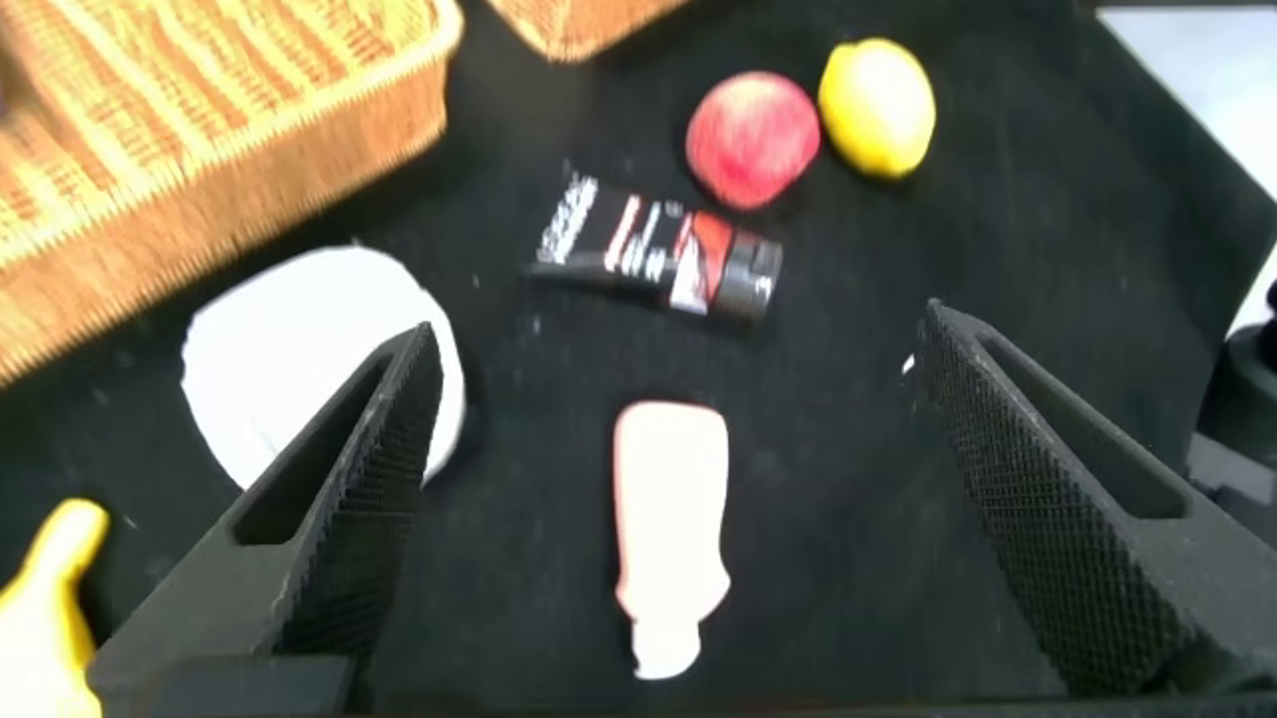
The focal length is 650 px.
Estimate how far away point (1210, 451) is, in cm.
48.2
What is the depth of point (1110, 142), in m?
0.552
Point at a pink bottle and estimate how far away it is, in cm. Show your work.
Position in the image: (669, 521)
Opposite edges: (669, 403), (673, 674)
Size in the image = √((673 - 669)² + (674 - 403)²) = 271 px
Physical size ≈ 11.5 cm
Depth = focal length × physical size / size in the image = 650 × 11.5 / 271 = 27.6 cm
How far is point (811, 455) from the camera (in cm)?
34.9
